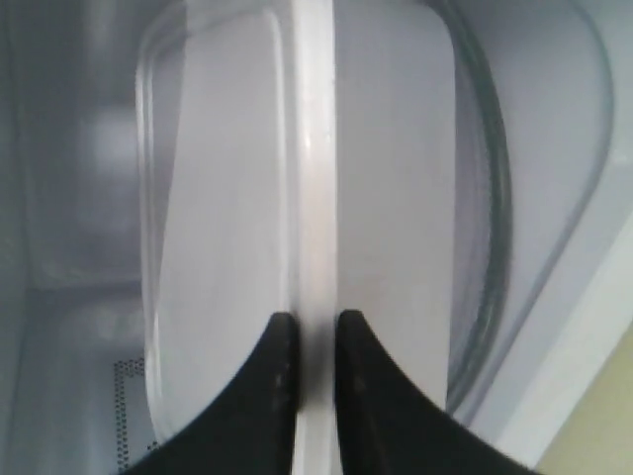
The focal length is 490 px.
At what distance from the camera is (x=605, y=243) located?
0.480 feet

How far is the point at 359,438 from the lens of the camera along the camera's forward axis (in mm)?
77

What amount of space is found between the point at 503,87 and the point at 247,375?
14.2cm

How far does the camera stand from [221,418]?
0.242 feet

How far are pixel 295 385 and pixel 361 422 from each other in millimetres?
31

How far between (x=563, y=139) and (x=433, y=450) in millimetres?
125

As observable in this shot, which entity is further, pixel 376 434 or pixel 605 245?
pixel 605 245

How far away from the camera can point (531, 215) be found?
6.65 inches

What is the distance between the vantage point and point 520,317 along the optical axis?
0.569ft

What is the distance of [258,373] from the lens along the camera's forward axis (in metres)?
0.087

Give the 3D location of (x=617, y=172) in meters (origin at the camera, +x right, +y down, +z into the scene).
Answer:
(0.086, -0.012, 0.139)

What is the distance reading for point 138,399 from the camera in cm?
32.6

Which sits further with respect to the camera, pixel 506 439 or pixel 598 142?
pixel 506 439

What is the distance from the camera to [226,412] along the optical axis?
0.247 ft

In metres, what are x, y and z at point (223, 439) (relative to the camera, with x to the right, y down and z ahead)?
(-0.013, 0.031, 0.068)

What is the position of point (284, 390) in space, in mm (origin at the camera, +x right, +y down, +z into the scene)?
(-5, 30, 85)

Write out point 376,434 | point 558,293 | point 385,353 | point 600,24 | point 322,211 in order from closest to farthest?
point 376,434, point 385,353, point 322,211, point 600,24, point 558,293

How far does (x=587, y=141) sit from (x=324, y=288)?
9.5 cm

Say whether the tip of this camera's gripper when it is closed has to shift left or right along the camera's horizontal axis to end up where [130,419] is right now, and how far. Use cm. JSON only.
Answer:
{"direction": "left", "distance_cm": 11.8}

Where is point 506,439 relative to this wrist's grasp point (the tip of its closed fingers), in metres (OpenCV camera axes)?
(0.070, 0.049, 0.058)

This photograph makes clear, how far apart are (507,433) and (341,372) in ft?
0.370

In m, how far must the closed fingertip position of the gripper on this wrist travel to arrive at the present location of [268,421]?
0.048

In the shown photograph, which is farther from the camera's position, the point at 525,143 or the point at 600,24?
the point at 525,143

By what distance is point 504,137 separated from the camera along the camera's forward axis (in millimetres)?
179

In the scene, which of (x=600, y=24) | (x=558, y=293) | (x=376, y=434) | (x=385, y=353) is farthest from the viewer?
(x=558, y=293)

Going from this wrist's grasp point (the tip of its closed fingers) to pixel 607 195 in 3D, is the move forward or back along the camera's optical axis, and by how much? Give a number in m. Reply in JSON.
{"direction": "forward", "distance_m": 0.023}

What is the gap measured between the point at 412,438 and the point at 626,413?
0.548ft
